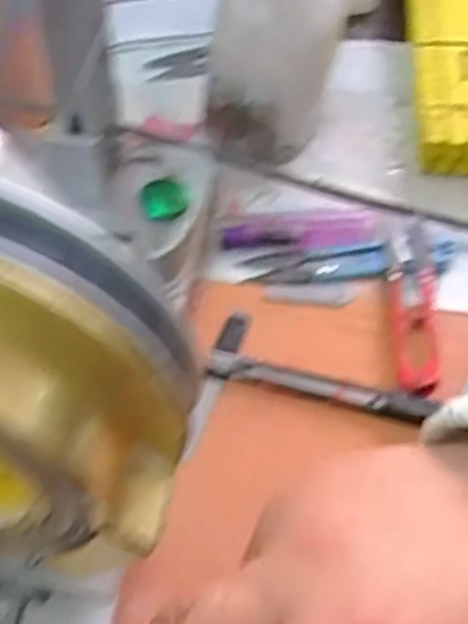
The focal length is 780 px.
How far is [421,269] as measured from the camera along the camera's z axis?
394 millimetres

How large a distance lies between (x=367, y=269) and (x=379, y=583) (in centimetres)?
22.2

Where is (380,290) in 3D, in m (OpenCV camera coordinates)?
(0.068, -0.010, 0.387)

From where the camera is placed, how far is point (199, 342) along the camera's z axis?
0.368 metres

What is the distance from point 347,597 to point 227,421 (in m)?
0.157

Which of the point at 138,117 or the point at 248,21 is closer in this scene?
the point at 248,21

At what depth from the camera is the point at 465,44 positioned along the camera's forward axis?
46.9 cm

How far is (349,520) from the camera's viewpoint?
0.683ft

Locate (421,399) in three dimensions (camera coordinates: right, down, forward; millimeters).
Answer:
(79, 37, 350)

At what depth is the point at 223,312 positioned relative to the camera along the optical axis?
0.379m

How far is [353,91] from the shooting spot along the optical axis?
0.481 metres

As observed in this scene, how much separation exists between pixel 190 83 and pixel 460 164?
0.163 meters

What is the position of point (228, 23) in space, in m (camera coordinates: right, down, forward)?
(-0.004, -0.143, 0.392)

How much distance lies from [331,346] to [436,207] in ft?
0.347

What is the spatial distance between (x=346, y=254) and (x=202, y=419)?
117 millimetres

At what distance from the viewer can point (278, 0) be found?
1.235ft

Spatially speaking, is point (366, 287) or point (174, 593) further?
point (366, 287)

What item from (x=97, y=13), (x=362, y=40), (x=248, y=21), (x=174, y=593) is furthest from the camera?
(x=362, y=40)

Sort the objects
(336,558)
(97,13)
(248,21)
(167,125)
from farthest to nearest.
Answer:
(167,125), (248,21), (97,13), (336,558)

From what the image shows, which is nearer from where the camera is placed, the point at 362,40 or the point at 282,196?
the point at 282,196

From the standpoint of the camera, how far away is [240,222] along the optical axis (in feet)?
1.344

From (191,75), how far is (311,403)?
0.234 meters

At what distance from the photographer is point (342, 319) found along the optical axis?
14.94 inches
